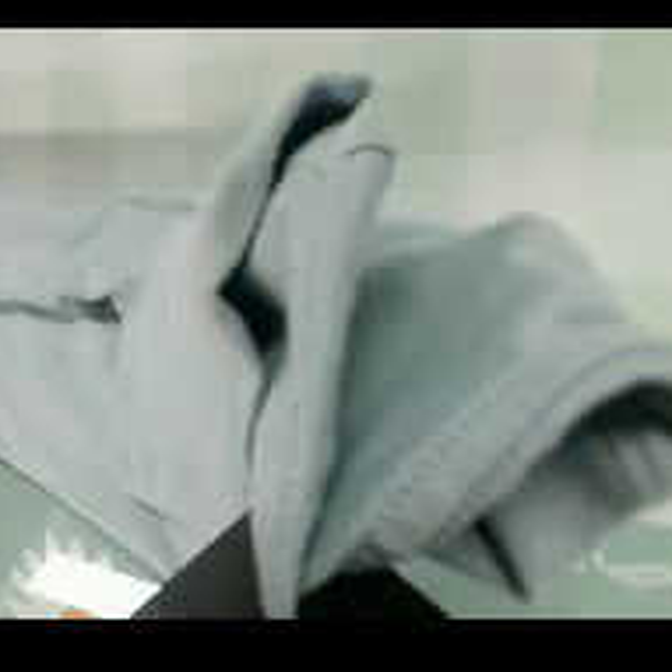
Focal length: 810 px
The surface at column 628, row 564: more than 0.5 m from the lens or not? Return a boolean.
False
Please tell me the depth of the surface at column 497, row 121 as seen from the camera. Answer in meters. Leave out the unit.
0.270
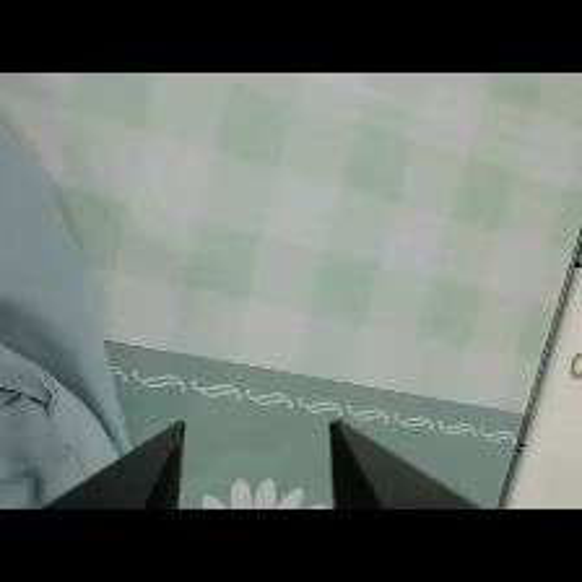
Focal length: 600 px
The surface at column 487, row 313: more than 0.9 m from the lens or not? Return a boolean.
False
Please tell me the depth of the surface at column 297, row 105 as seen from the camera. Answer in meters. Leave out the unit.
0.360
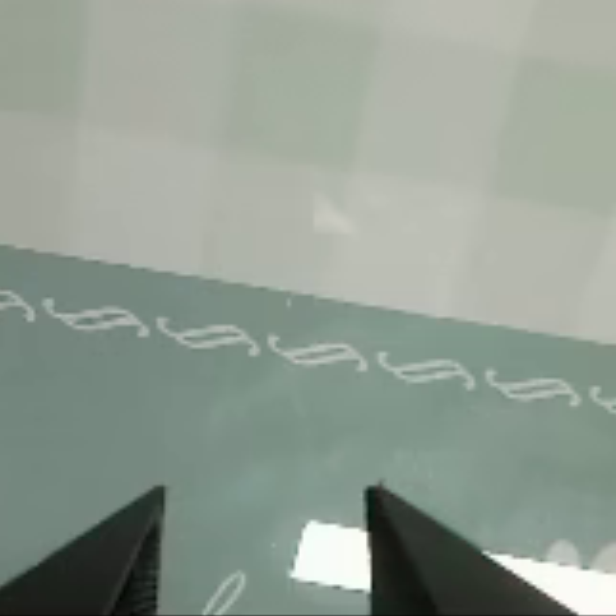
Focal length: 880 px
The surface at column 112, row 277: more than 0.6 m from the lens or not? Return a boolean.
False
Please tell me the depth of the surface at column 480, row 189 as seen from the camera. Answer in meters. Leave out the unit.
0.277
